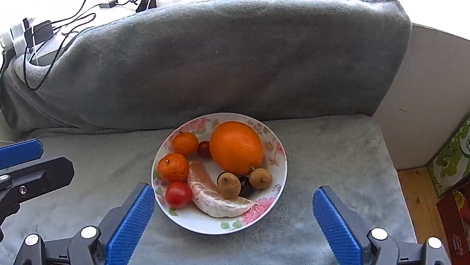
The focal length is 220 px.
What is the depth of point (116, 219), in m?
0.08
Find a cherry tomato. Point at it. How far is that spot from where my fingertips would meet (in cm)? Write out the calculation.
Where the fingertips would meet: pixel (233, 188), depth ≈ 12.9 cm
Cherry tomato: pixel (178, 194), depth ≈ 24.7 cm
Ahead = object depth − fingertip depth = 24.7 − 12.9 = 11.8 cm
Right of the fingertips ≈ -6.3 cm
Down from the fingertips ≈ 4.3 cm
Distance = √(ahead² + right² + down²) = √(11.8² + (-6.3)² + 4.3²) = 14.1 cm
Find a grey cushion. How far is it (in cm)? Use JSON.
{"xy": [213, 61], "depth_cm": 27.5}
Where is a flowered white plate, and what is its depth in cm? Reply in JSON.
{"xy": [194, 224], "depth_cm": 23.8}
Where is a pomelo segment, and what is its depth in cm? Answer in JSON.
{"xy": [216, 200], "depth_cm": 24.3}
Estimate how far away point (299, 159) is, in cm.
30.7
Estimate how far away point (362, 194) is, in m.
0.26
